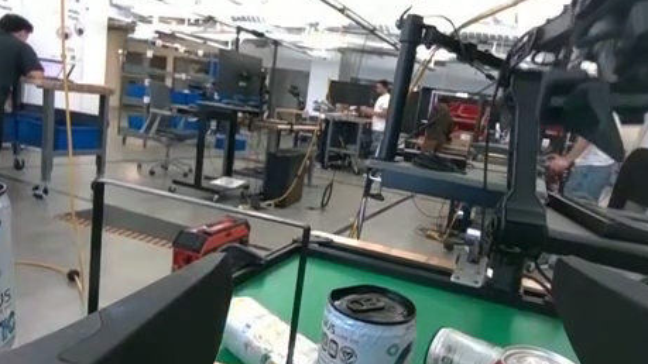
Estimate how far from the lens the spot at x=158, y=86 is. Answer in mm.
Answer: 5286 millimetres
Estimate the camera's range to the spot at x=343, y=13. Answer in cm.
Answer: 509.6 centimetres
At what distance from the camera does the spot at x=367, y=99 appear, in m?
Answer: 5.241 metres
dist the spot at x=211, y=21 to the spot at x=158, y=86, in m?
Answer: 0.961 metres
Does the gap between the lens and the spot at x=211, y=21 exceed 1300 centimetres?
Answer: no
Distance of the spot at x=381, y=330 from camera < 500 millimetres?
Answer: yes
